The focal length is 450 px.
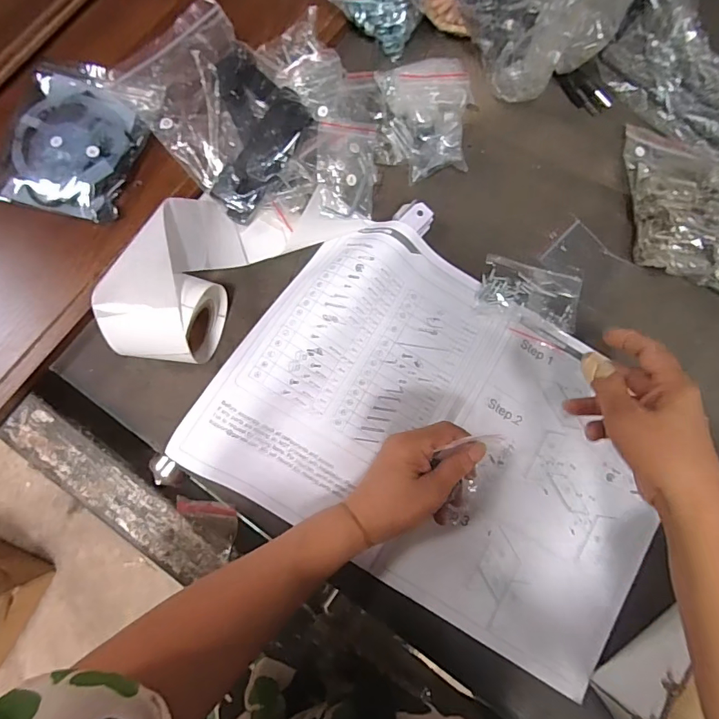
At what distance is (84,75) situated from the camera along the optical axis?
43.8 centimetres

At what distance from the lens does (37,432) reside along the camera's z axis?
40.5 cm

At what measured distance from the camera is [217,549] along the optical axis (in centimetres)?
39.5

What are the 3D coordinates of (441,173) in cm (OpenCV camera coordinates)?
(8.4, -18.9, 46.0)

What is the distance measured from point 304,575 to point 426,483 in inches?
4.38

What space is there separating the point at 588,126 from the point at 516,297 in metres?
0.216

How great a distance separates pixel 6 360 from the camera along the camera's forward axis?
1.293ft

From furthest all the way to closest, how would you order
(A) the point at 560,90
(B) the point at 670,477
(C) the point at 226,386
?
(A) the point at 560,90
(C) the point at 226,386
(B) the point at 670,477

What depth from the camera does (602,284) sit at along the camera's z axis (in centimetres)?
45.5

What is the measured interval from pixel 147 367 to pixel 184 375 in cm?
3.5

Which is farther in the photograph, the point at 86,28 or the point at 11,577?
the point at 11,577

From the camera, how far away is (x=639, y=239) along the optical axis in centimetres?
45.0

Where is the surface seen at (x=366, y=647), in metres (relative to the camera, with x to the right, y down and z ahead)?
(0.006, 0.261, 0.411)

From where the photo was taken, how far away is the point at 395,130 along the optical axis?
0.462m

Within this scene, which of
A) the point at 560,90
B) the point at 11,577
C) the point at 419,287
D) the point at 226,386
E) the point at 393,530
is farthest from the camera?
the point at 11,577

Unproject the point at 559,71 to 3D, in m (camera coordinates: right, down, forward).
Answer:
(0.204, -0.294, 0.463)

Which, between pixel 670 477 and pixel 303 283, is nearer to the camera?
pixel 670 477

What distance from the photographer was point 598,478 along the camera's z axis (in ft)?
1.390

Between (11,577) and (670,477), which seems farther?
(11,577)

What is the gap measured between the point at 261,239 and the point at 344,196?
91 mm

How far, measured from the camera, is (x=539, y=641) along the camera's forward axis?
0.394m

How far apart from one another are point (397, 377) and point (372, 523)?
138 mm

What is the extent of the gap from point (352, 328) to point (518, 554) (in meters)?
0.251
